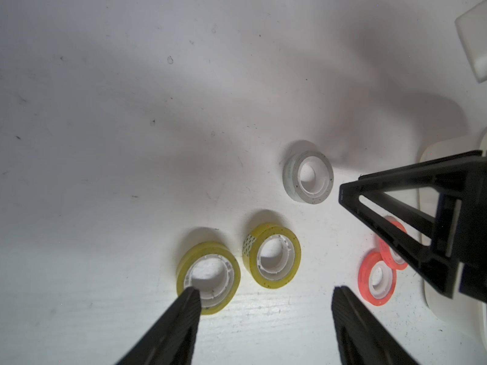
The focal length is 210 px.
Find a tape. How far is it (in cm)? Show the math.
Pixel: (272, 269)
Opposite edges: (254, 229), (291, 279)
Apparent size = √((291 - 254)² + (279 - 229)²) = 62 px
True size ≈ 5.1 cm
Distance = focal length · true size / apparent size = 210 · 5.1 / 62 = 17.3 cm
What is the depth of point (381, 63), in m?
0.253
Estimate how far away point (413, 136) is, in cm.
27.5
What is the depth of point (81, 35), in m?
0.136
